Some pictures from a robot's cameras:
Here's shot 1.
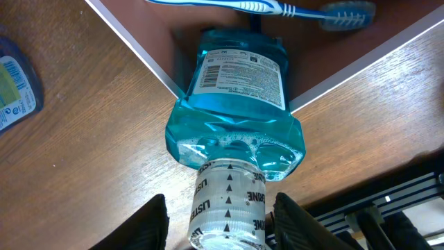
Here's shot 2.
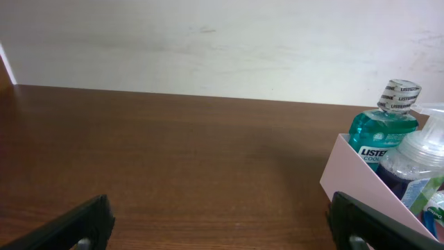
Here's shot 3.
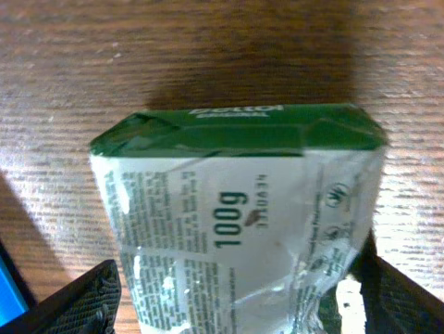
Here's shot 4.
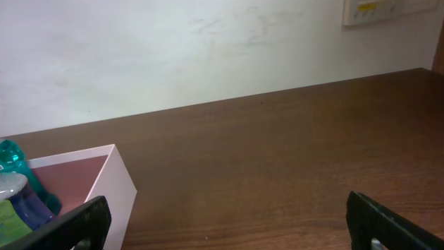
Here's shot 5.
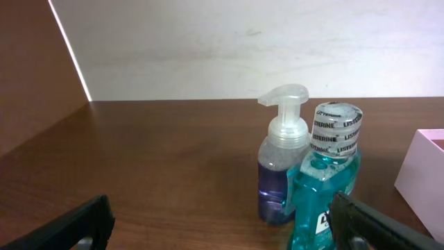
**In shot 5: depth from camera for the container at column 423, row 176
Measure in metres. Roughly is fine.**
0.26

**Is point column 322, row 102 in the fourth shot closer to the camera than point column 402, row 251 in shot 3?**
Nope.

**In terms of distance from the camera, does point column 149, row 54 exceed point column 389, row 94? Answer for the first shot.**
Nope.

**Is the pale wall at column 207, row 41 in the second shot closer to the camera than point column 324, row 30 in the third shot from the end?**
Nope.

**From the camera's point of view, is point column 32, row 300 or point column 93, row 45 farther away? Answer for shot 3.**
point column 32, row 300

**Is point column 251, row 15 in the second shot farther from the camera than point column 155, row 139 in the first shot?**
Yep.

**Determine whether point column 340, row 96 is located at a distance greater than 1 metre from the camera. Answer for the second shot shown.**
Nope.

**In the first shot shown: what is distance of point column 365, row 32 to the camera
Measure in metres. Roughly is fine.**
0.17

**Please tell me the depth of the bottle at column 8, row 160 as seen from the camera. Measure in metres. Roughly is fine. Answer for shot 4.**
0.28

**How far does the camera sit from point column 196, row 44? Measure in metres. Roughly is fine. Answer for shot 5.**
0.58

